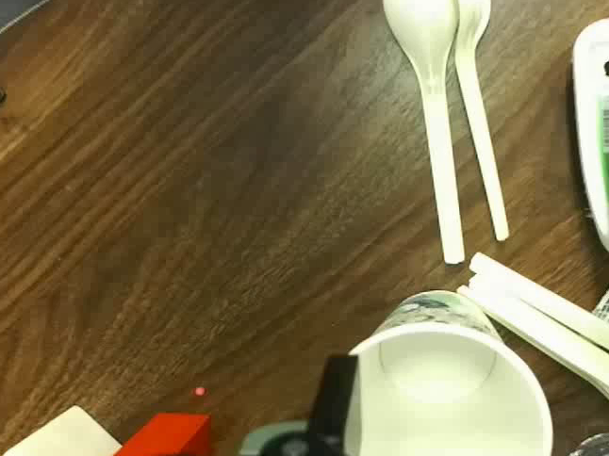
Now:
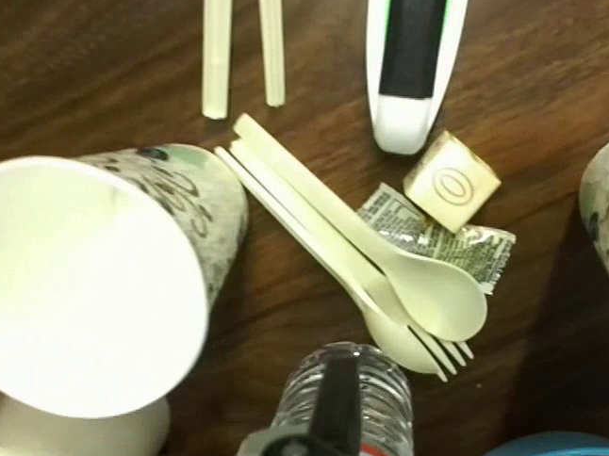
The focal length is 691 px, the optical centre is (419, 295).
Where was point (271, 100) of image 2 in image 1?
[500, 236]
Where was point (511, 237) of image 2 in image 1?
out of view
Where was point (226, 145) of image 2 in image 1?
[466, 283]
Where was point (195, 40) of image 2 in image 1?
[426, 203]
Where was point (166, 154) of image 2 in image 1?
[440, 302]
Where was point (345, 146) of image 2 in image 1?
[567, 258]
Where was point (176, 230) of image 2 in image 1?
[515, 358]
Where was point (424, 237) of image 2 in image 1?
out of view
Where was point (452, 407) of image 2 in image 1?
out of view
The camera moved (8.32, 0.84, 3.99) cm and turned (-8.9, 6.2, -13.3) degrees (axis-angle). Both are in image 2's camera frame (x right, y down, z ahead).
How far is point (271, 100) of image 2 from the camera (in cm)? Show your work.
Match in image 1: (500, 236)
Lens distortion: small
Corrected for the turn = (500, 236) rotated by (8.9, -6.2, 13.3) degrees = (451, 139)
Parallax in x = 451 - 271 = 180 px
Pixels from centre = 451 - 419 = 32 px
Depth = (focal length * move right - pixels from centre * move ahead) / parallax = (691 * 8.32 - 32 * 3.99) / 180 = (5749.12 - 127.68) / 180 = 5621.44 / 180 = 31.2 cm
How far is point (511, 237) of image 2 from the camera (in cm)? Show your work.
Match in image 1: out of view, so can't triangulate
Estimated depth: about 33.4 cm
